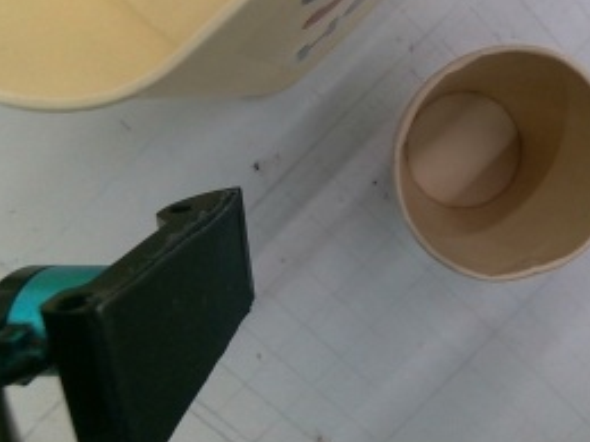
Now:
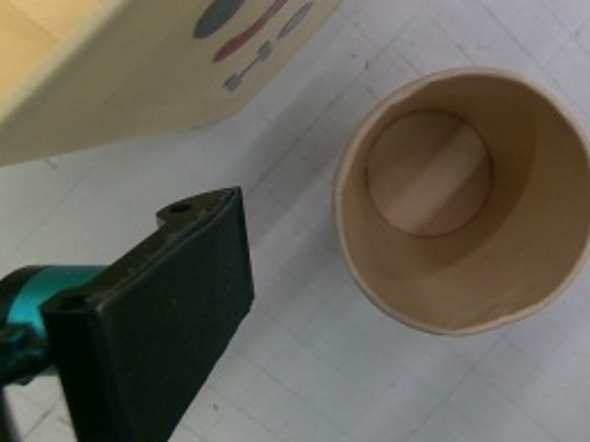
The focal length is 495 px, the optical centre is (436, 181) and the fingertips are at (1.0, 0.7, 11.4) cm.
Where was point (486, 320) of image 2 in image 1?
[520, 269]
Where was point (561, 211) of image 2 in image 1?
[588, 181]
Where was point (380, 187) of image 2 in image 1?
[418, 160]
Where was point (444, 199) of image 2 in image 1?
[476, 174]
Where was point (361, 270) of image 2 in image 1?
[413, 221]
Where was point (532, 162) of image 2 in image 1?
[561, 139]
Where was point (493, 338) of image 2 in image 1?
[515, 306]
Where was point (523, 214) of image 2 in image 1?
[550, 186]
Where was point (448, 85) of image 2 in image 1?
[493, 61]
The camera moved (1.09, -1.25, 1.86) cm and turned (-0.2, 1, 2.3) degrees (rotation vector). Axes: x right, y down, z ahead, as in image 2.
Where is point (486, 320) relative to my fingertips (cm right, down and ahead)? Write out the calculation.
Same point in image 1: (520, 269)
Lens distortion: small
Without the rotation = (520, 269) rotated by (0.2, -1, -2.3) degrees = (515, 264)
Disparity in y = 264 - 320 = -56 px
Pixels from centre = 264 - 181 = 83 px
Depth = (focal length × move down - pixels from centre × move ahead) / disparity = (495 × (-1.25) - 83 × 1.86) / (-56) = (-618.75 - 154.38) / (-56) = -773.13 / (-56) = 13.8 cm
Right of the camera = (x - centre x) × depth / focal length = (486 - 436) × 13.8 / 495 = 1.4 cm
Down from the camera = (y - centre y) × depth / focal length = (320 - 181) × 13.8 / 495 = 3.9 cm
From the fingertips = (right, down, depth) - fingertips = (1.4, 3.9, 13.8) - (1.0, 0.7, 11.4) = (0.4, 3.2, 2.4) cm
Between the fingers? no
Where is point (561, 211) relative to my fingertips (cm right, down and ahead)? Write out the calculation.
Same point in image 1: (588, 181)
Lens distortion: small
Without the rotation = (588, 181) rotated by (0.2, -1, -2.3) degrees = (578, 173)
Disparity in y = 173 - 211 = -38 px
Pixels from centre = 173 - 181 = -8 px
Depth = (focal length × move down - pixels from centre × move ahead) / disparity = (495 × (-1.25) - (-8) × 1.86) / (-38) = (-618.75 - (-14.88)) / (-38) = -603.87 / (-38) = 15.9 cm
Right of the camera = (x - centre x) × depth / focal length = (561 - 436) × 15.9 / 495 = 4.0 cm
Down from the camera = (y - centre y) × depth / focal length = (211 - 181) × 15.9 / 495 = 1.0 cm
From the fingertips = (right, down, depth) - fingertips = (4.0, 1.0, 15.9) - (1.0, 0.7, 11.4) = (3.0, 0.3, 4.5) cm
Between the fingers? no
